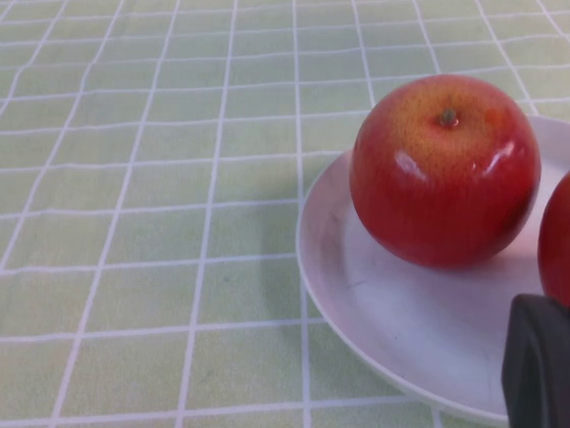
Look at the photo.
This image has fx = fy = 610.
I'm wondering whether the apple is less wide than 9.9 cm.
Yes
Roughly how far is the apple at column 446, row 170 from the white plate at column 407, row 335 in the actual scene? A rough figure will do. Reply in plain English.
The white plate lies at a distance from the apple of about 7 cm.
